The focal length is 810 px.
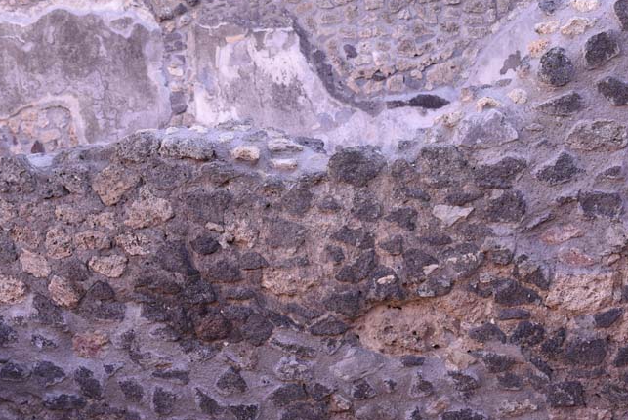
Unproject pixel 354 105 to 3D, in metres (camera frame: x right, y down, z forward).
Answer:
(0.28, -0.74, 5.69)

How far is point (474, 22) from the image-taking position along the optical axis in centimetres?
551

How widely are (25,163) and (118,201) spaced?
0.37 meters

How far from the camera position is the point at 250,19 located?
567 centimetres

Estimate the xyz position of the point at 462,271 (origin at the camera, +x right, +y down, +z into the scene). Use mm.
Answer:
(480, 197, 2586)

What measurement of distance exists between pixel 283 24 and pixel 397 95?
0.93 m

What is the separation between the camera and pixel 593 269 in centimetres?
251

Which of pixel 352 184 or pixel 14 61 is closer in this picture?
pixel 352 184

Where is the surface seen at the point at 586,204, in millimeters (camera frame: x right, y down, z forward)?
(858, -17, 2498)

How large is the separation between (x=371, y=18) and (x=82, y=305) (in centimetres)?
338

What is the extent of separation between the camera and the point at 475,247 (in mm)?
2572

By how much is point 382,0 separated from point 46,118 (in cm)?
259

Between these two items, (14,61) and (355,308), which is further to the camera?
(14,61)

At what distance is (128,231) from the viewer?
9.30 feet

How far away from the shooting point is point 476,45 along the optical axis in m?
5.53

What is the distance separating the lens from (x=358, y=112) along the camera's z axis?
5688 millimetres

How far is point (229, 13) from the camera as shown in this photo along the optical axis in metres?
5.69

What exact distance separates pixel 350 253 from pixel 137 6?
3750 millimetres

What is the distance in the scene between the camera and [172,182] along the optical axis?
277 cm

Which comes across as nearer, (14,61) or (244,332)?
(244,332)

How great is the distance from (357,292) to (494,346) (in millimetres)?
483
